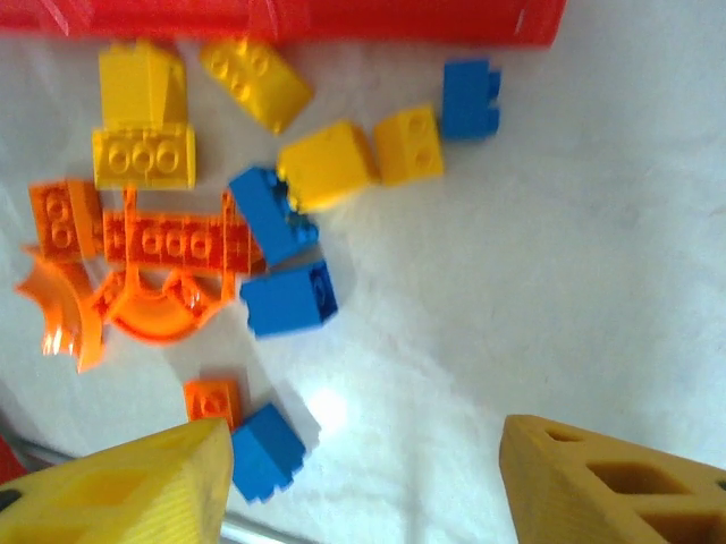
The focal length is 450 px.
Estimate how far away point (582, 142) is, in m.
0.213
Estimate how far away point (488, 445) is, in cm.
24.7
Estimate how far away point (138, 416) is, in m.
0.304
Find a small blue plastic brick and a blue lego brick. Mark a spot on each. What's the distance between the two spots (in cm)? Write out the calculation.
Small blue plastic brick: at (268, 448), depth ≈ 25.0 cm
Blue lego brick: at (286, 232), depth ≈ 22.3 cm
Gap in the image plane ≈ 12.0 cm
Depth gap = 25.0 − 22.3 = 2.7 cm
Total distance = √(gap in the image plane² + depth gap²) = √(12.0² + 2.7²) = 12.3 cm
